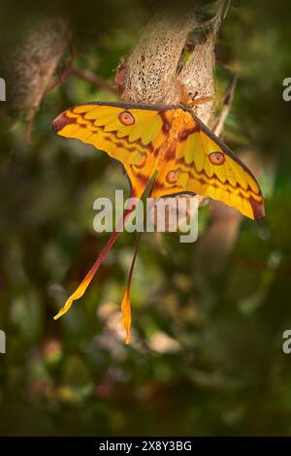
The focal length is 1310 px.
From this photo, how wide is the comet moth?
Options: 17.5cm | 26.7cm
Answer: 17.5cm
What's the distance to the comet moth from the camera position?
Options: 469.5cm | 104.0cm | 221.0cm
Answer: 104.0cm
